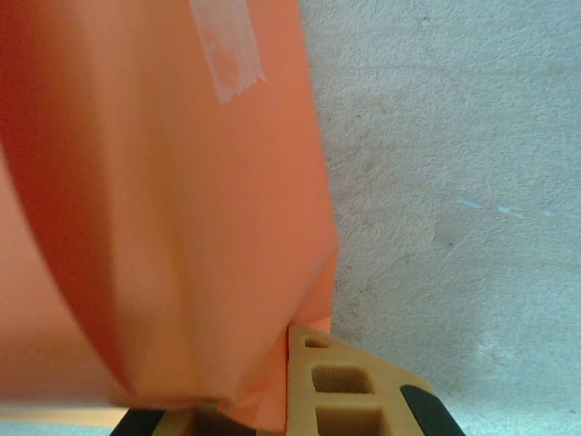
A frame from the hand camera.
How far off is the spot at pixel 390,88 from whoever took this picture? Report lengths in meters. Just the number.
0.087
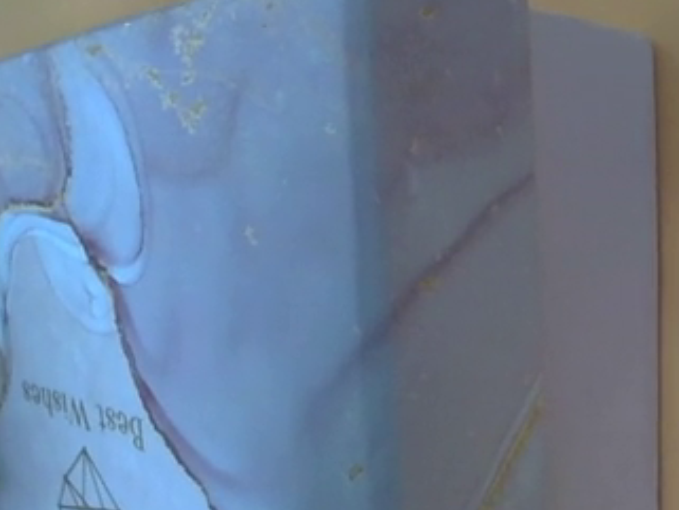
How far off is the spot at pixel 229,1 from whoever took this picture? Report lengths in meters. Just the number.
0.102
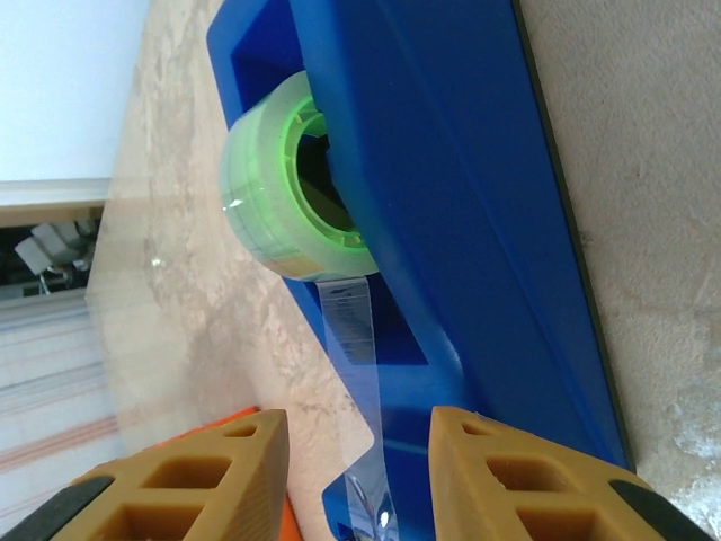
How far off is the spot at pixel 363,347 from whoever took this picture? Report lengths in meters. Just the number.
0.111
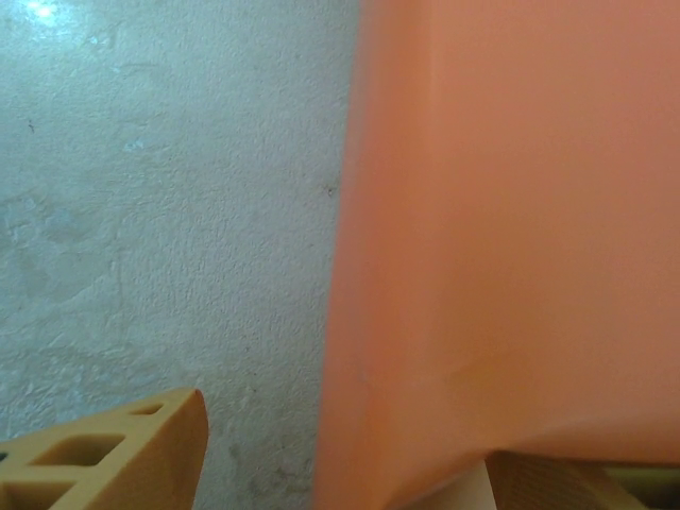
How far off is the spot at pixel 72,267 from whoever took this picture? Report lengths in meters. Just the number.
0.111
